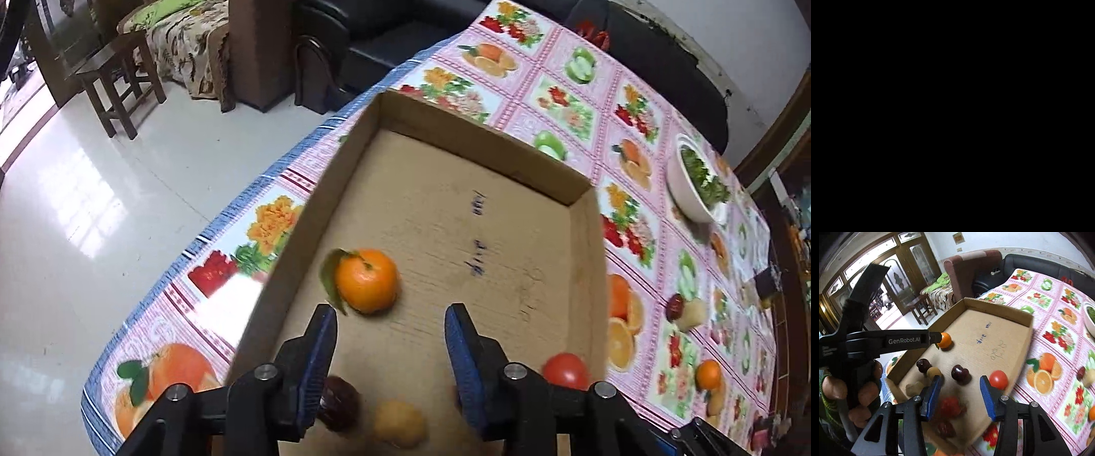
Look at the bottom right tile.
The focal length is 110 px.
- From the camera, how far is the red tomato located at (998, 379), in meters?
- I'd estimate 0.142 meters.
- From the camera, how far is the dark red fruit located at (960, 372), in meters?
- I'd estimate 0.170 meters.
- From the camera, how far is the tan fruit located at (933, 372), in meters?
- I'd estimate 0.183 meters.
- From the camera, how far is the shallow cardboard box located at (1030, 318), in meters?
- I'd estimate 0.196 meters.
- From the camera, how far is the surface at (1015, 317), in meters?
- I'd estimate 0.225 meters.
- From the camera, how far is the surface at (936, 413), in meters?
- I'd estimate 0.158 meters.
